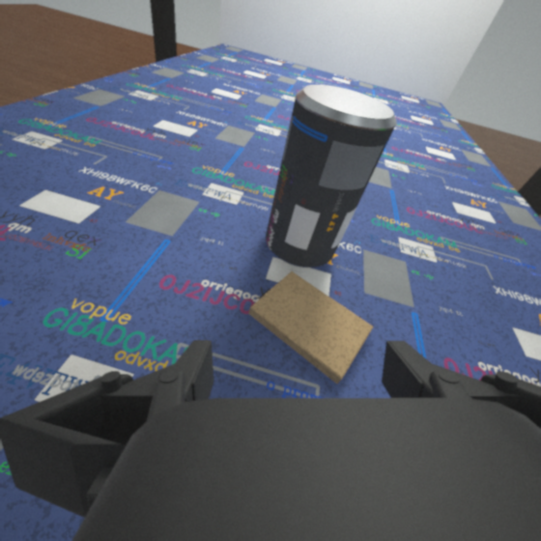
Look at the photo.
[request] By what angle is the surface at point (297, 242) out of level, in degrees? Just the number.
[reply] 90
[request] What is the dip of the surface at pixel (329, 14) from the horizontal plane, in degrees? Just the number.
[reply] 90
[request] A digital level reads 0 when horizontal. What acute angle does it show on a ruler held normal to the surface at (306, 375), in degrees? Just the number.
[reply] 90
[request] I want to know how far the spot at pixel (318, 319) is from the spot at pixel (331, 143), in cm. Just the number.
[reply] 11
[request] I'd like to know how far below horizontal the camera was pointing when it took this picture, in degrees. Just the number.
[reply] 45
